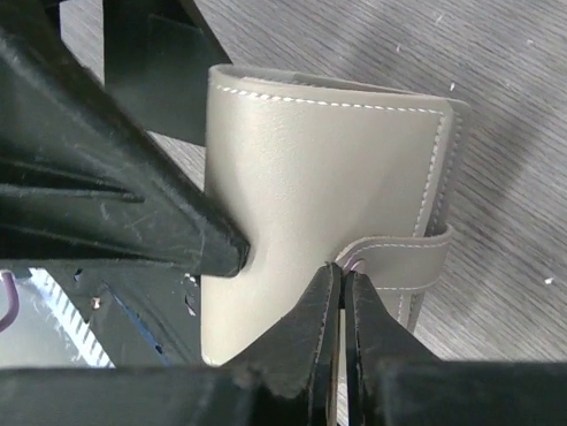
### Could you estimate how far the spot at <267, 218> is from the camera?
0.145 meters.

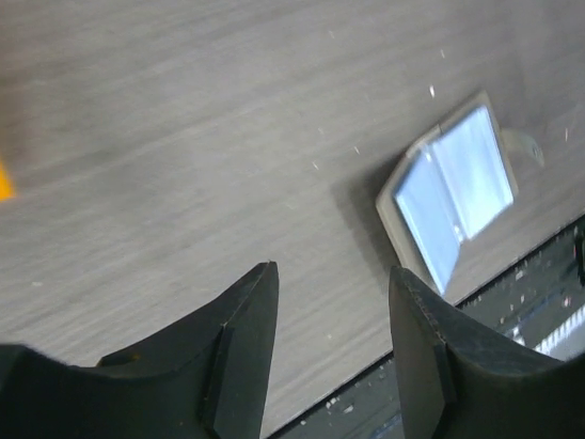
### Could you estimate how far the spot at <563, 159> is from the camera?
0.435 meters.

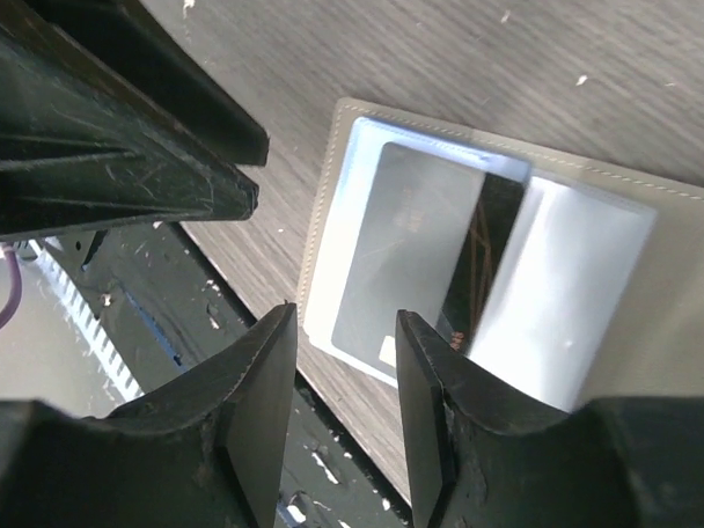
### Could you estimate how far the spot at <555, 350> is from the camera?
0.165 meters.

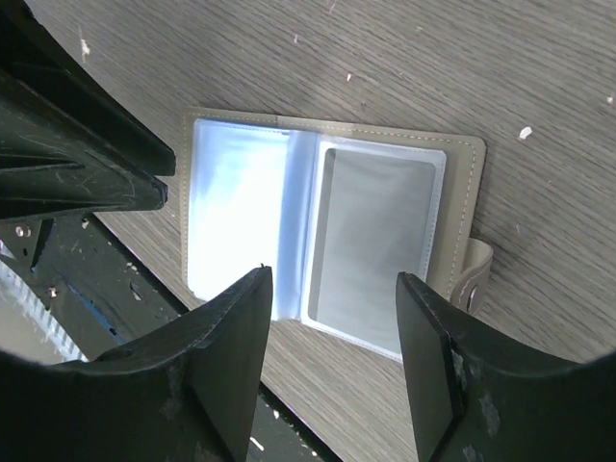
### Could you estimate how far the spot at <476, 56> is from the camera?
0.160 meters.

